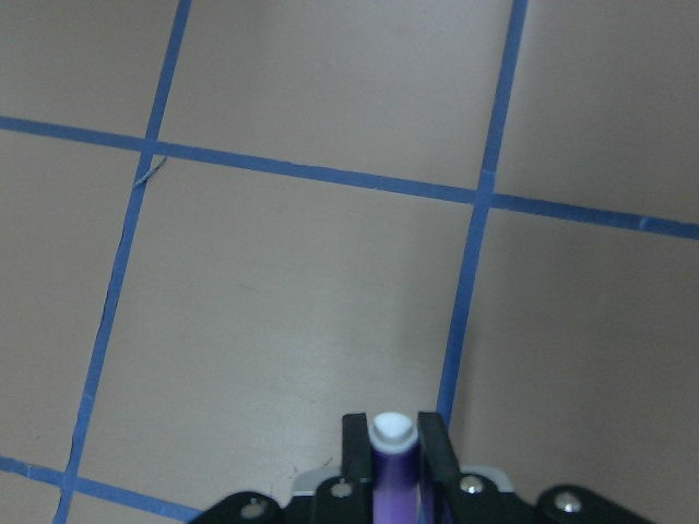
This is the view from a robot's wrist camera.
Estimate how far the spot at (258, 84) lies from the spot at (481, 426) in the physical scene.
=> 279 mm
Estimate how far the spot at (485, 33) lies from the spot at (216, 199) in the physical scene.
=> 219 mm
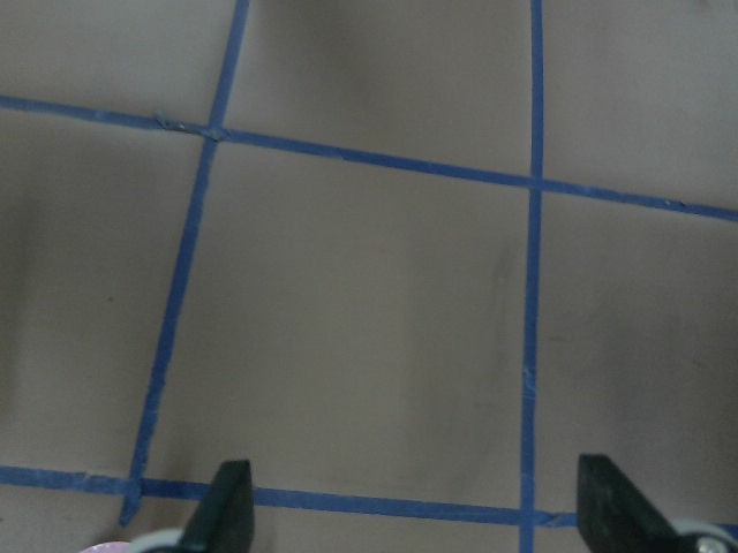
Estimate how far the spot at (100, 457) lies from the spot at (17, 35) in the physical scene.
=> 304 mm
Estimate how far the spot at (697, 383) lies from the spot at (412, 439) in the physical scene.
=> 215 mm
